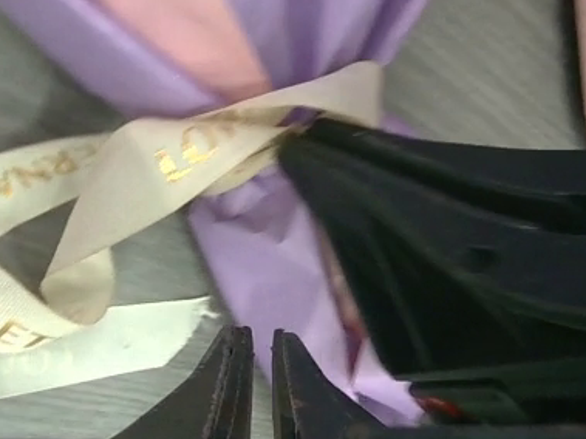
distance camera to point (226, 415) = 0.09 m
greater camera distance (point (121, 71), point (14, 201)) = Point (14, 201)
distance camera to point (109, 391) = 0.22 m
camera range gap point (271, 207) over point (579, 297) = 0.10 m
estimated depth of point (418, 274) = 0.16 m
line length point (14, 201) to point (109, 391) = 0.08 m
